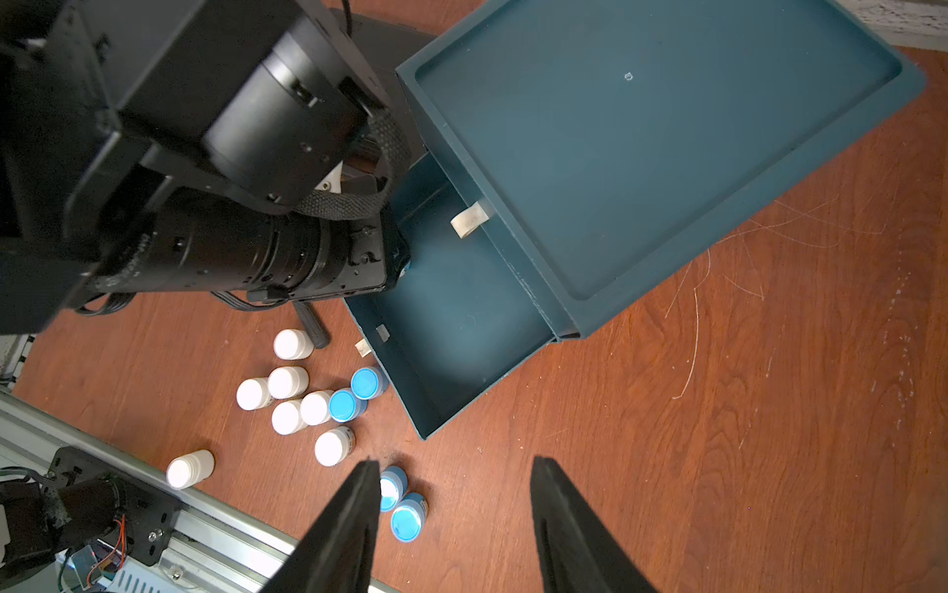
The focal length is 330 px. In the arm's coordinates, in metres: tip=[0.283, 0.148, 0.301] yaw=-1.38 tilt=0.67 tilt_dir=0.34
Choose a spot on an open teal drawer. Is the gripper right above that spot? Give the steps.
Open teal drawer: at (460, 308)
Where the gripper would land: (493, 394)
Gap right in the image ≈ -0.030 m
Gap up in the image ≈ 0.082 m
Image right, in the arm's axes = (cos(yaw), sin(yaw)) = (cos(-1.38), sin(-1.38)) = (0.190, -0.982)
Image up, in the arm's axes = (-sin(yaw), cos(yaw)) = (0.982, 0.190)
Move = gap right * image right + gap up * image up = -0.030 * (0.190, -0.982) + 0.082 * (0.982, 0.190) = (0.075, 0.045) m
Goal = tip + move = (0.283, 0.148) + (0.075, 0.045) = (0.358, 0.193) m
Length of the move = sqrt(0.075^2 + 0.045^2) = 0.087 m
Lined up (within 0.02 m)? 0.087 >= 0.02, so no
